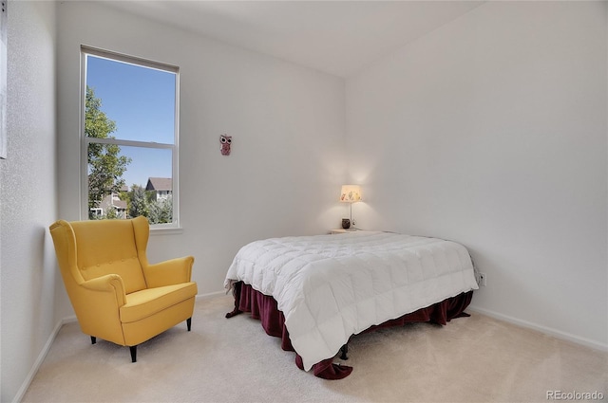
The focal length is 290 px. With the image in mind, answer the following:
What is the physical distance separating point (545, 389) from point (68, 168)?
3.91 metres

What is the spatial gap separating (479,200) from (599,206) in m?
0.85

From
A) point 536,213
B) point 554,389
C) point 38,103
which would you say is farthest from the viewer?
point 536,213

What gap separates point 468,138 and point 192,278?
10.8 feet

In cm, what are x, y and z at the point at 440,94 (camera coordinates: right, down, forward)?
(152, -120, 325)

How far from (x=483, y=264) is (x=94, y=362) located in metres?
3.32

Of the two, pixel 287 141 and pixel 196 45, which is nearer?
pixel 196 45

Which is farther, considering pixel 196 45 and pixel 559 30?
pixel 196 45

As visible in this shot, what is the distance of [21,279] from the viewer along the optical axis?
1.69 meters

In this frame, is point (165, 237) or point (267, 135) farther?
point (267, 135)

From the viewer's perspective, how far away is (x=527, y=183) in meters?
2.55

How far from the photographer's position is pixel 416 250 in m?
2.51

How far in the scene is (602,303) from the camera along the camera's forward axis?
2170mm

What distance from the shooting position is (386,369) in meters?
1.88

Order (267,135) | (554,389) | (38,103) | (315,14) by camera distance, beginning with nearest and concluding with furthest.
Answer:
1. (554,389)
2. (38,103)
3. (315,14)
4. (267,135)

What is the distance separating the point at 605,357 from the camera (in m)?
2.05

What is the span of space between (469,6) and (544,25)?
2.34 feet

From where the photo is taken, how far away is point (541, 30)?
8.12ft

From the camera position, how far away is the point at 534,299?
2.52m

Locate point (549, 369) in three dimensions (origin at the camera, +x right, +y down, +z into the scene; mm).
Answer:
(1595, 1092, 1894)

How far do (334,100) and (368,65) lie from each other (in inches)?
26.2

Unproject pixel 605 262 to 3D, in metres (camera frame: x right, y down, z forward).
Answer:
(2.24, 0.45, 2.16)

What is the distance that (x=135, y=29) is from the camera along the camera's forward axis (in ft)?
9.66
